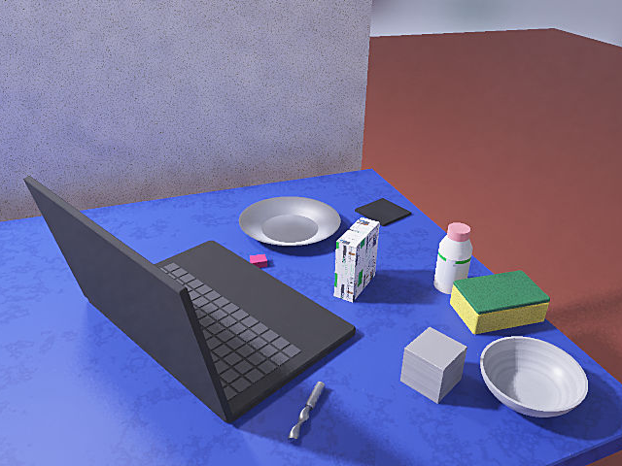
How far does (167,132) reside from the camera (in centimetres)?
104.9

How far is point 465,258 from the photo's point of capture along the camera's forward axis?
2.498ft

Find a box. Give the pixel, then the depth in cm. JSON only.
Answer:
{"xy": [356, 258], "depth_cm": 73.7}

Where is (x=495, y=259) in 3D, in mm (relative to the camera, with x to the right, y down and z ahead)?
(669, 97, 2019)

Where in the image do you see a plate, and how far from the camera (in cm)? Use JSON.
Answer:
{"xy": [290, 220], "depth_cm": 95.9}

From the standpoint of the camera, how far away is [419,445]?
0.568 metres

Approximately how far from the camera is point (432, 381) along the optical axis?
0.607m

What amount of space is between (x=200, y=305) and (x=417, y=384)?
296 mm

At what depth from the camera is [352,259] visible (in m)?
0.738

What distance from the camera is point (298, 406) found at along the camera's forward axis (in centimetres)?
61.3

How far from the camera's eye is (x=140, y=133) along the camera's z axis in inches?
40.63

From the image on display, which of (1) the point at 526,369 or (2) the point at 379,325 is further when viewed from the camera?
(2) the point at 379,325

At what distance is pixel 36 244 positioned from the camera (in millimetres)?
891

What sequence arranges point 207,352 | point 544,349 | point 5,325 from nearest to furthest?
point 207,352
point 544,349
point 5,325

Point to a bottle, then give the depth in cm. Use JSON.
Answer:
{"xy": [453, 257], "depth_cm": 76.0}

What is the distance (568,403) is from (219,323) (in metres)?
0.415

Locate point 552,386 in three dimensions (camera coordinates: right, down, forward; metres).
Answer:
(0.276, 0.176, 0.631)

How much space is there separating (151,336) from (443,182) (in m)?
2.145

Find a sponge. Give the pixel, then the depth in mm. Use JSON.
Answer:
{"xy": [499, 301], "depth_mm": 712}

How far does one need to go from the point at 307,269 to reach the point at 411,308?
16.9 cm

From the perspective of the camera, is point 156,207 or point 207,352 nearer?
point 207,352
